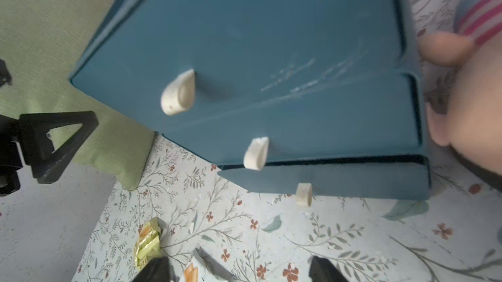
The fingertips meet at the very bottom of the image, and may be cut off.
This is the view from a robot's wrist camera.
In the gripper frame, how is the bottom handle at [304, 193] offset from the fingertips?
2.4 inches right, then 1.7 inches down, then 4.2 inches forward.

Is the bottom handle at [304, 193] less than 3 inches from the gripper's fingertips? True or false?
False.

